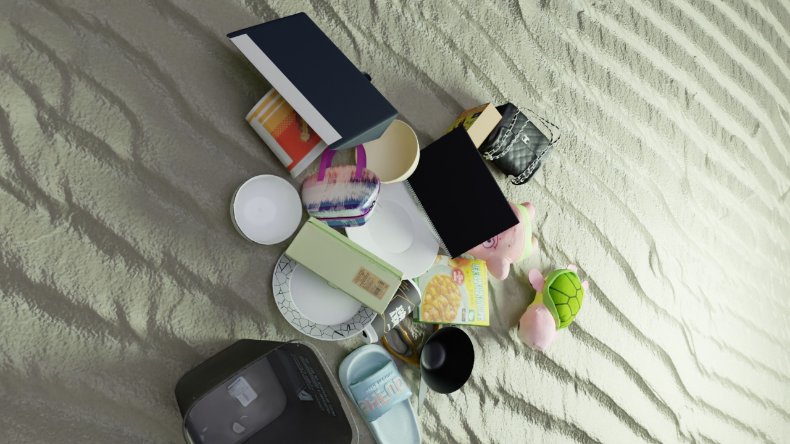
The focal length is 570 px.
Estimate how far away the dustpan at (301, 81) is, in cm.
93.6
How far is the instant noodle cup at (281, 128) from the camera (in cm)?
92.6
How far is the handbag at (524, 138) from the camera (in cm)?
116.7
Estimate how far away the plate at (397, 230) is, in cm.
104.0
